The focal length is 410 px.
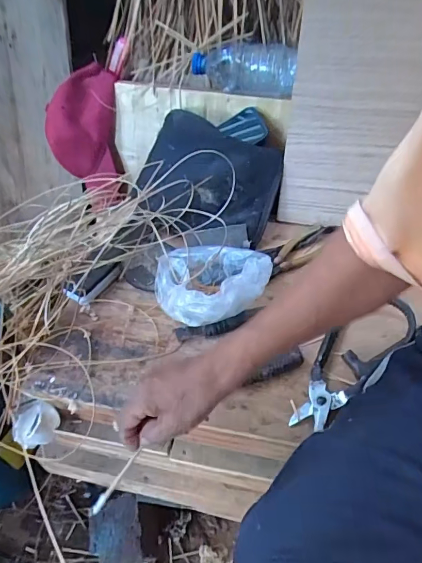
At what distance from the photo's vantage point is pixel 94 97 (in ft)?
2.205

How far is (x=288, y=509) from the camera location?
368mm

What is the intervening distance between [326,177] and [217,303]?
28.7cm

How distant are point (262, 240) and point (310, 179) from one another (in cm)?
12.3

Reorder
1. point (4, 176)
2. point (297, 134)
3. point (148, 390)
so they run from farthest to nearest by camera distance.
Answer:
point (4, 176) → point (297, 134) → point (148, 390)

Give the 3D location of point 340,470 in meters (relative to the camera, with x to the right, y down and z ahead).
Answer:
(0.116, 0.170, 0.372)

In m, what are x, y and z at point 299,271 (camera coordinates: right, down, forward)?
(0.135, -0.015, 0.627)

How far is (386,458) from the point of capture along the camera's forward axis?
0.362m

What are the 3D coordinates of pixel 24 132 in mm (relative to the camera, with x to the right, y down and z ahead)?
(-400, -319, 885)

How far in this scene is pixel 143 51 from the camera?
29.36 inches

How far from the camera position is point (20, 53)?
814mm

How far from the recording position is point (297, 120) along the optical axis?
0.626 metres

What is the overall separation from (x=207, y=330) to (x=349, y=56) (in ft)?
1.440

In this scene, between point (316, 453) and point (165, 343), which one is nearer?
point (316, 453)

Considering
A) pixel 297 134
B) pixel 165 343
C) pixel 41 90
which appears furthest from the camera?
pixel 41 90

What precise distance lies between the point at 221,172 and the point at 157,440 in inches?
15.93

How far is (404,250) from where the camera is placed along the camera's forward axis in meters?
0.336

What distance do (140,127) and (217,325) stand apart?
0.409 m

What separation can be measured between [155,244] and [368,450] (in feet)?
1.327

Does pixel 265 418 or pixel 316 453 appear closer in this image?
pixel 316 453

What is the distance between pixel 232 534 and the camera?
0.690 m

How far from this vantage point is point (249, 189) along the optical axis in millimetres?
649
